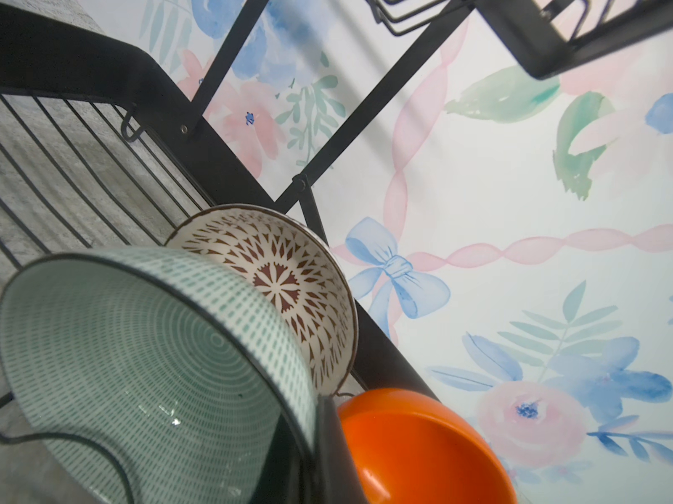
1. Find the depth of the point at (311, 140). Use cm. Number only.
31.6
2. Find the depth of the point at (25, 283). Use cm. Number only.
7.6
3. Find the depth of the point at (131, 348). Use cm. Number only.
11.2
4. Find the depth of the point at (401, 129). Use cm. Number only.
29.8
5. Find the depth of the point at (593, 145). Use cm. Number only.
28.0
6. Find the depth of the point at (449, 93). Use cm. Number only.
28.1
7. What is the depth value of the point at (246, 20), in cm? Number only.
17.7
8. I'd like to know the distance between the point at (131, 348) and the point at (449, 93). Use cm. Number only.
31.3
